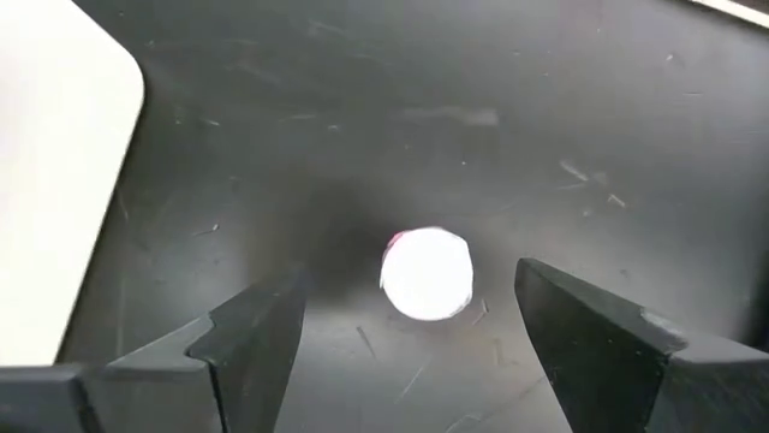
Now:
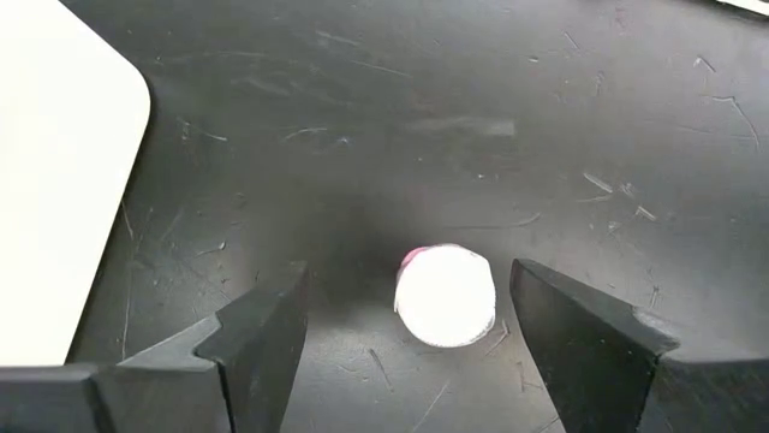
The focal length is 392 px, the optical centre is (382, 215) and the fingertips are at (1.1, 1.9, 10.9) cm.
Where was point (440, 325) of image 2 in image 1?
[422, 299]
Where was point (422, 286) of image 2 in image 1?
[406, 265]
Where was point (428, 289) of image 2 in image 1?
[412, 268]
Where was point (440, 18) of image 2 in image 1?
[427, 12]
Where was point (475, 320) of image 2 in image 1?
[454, 296]
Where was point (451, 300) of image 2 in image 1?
[432, 276]
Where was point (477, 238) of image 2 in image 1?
[461, 223]
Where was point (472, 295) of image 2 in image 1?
[452, 273]
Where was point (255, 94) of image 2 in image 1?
[247, 80]
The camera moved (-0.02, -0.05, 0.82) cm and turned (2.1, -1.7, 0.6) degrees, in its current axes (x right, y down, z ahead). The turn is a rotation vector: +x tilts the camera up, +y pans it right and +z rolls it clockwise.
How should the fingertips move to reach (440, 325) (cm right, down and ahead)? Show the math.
In image 1: (422, 299)
Lens distortion: small
Without the rotation = (422, 299) rotated by (-2.1, 1.7, -0.6) degrees = (435, 314)
Shift in y = 314 - 325 = -11 px
Pixels from centre = 314 - 215 = 99 px
Depth = (focal length · move down - pixels from centre · move ahead) / shift = (392 · (-0.05) - 99 · 0.82) / (-11) = (-19.6 - 81.18) / (-11) = -100.78 / (-11) = 9.2 cm
Right of the camera = (x - centre x) · depth / focal length = (440 - 382) · 9.2 / 392 = 1.4 cm
Down from the camera = (y - centre y) · depth / focal length = (325 - 215) · 9.2 / 392 = 2.6 cm
From the fingertips = (right, down, depth) - fingertips = (1.4, 2.6, 9.2) - (1.1, 1.9, 10.9) = (0.3, 0.7, -1.7) cm
Between the fingers? yes
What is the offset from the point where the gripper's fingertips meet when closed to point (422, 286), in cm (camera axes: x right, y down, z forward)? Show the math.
In image 1: (406, 265)
Lens distortion: small
Without the rotation = (406, 265) rotated by (-2.1, 1.7, -0.6) degrees = (418, 279)
Shift in y = 279 - 286 = -7 px, too small to triangulate
Depth by eye ≈ 9.6 cm
Right of the camera = (x - centre x) · depth / focal length = (422 - 382) · 9.6 / 392 = 1.0 cm
Down from the camera = (y - centre y) · depth / focal length = (286 - 215) · 9.6 / 392 = 1.7 cm
From the fingertips = (right, down, depth) - fingertips = (1.0, 1.7, 9.6) - (1.1, 1.9, 10.9) = (-0.1, -0.2, -1.3) cm
Between the fingers? yes
